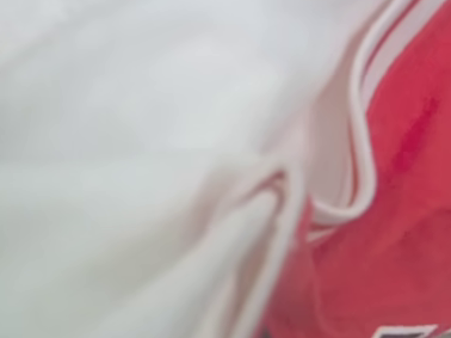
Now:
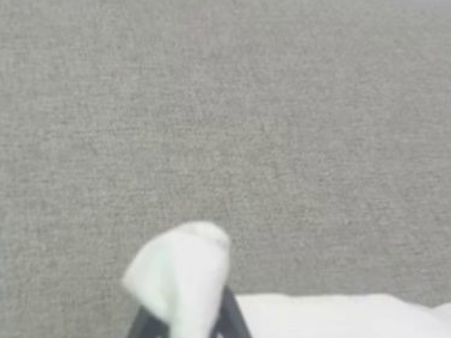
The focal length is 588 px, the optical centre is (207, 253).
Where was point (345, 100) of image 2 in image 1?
out of view
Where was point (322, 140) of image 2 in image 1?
out of view
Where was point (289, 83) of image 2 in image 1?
out of view
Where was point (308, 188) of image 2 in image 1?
out of view
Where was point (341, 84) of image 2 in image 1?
out of view
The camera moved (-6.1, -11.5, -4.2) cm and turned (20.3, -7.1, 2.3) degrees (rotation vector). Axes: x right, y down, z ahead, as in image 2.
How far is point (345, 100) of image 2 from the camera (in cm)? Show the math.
In image 1: out of view, so can't triangulate
Depth by eye ≈ 29.6 cm
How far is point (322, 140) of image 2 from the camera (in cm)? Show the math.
In image 1: out of view, so can't triangulate
Depth by eye ≈ 27.6 cm
